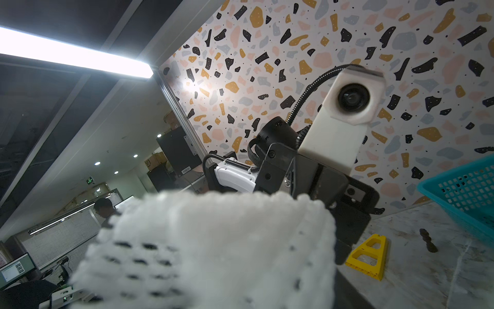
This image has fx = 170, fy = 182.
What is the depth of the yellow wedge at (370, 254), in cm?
49.4
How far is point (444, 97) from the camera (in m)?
0.528
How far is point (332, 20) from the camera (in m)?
0.583
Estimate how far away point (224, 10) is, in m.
0.689
